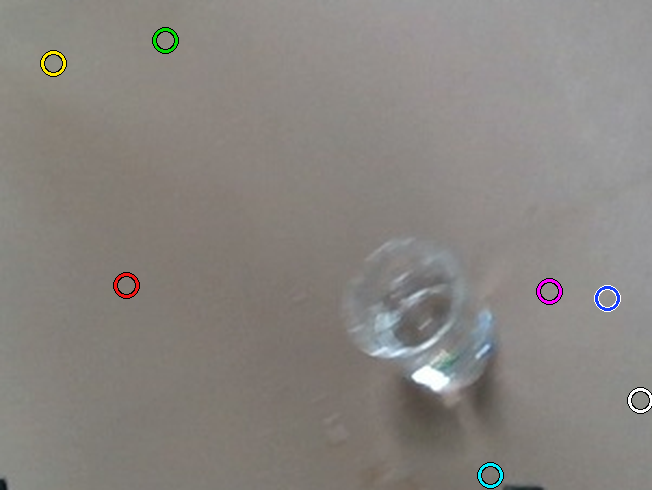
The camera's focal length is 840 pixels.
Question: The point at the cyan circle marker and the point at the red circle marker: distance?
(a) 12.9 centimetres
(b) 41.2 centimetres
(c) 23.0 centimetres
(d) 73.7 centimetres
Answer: c

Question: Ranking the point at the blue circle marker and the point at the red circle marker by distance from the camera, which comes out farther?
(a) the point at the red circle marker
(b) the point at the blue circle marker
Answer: a

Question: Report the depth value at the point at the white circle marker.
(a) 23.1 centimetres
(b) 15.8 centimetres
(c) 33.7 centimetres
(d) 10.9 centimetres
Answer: c

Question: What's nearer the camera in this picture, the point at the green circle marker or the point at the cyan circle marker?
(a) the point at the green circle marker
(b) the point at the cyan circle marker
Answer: b

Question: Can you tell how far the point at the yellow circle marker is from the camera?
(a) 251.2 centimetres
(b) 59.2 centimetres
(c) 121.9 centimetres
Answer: b

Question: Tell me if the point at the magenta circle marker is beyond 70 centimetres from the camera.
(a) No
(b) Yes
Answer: a

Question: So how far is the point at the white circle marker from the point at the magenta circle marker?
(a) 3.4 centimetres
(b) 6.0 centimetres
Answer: b

